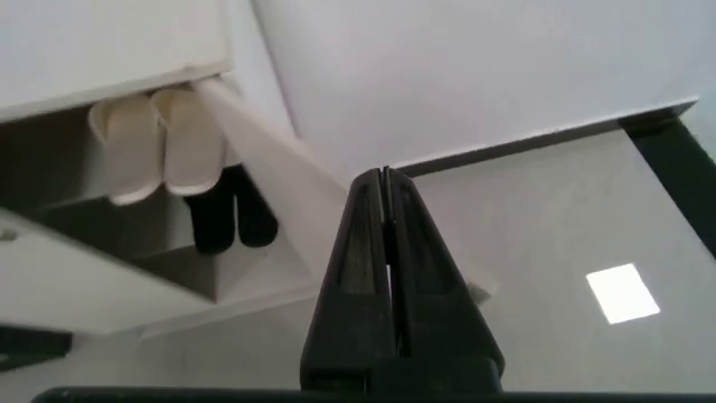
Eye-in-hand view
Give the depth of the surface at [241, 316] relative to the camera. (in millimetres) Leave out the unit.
958
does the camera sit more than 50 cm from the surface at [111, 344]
yes
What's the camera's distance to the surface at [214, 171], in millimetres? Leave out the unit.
477
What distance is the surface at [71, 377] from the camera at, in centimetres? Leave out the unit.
93.4
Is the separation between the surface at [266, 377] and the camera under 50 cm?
no
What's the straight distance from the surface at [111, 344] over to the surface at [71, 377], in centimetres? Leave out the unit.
11.2
